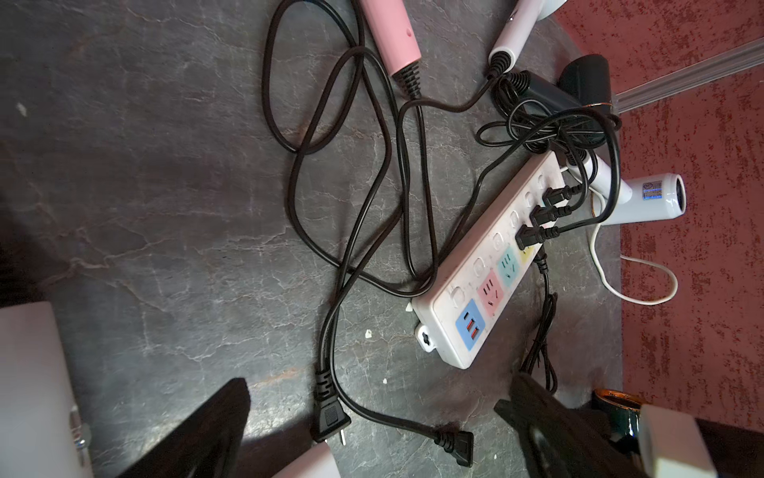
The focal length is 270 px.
If this photo were rotated 180 degrees, which would then sit nearer the top edge, the white power strip or the thick-corded plug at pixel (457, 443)?
=> the thick-corded plug
Suppose the gripper grabbed at its current spot and missed the white power strip; from the camera's view, was the white power strip to the right or left of the miss?
=> right
